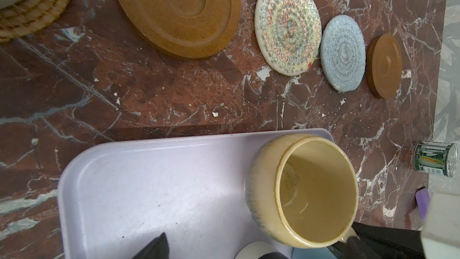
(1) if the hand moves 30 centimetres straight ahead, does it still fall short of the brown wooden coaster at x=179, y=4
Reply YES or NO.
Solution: NO.
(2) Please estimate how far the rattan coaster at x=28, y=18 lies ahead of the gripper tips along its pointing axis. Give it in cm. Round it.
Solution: About 9 centimetres.
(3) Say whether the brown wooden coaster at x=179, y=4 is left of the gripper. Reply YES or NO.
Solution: YES.
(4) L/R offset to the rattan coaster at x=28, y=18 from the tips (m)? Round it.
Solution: Left: 0.15 metres.
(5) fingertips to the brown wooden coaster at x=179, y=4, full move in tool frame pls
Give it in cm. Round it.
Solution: Left: 7 centimetres, up: 11 centimetres, forward: 14 centimetres.
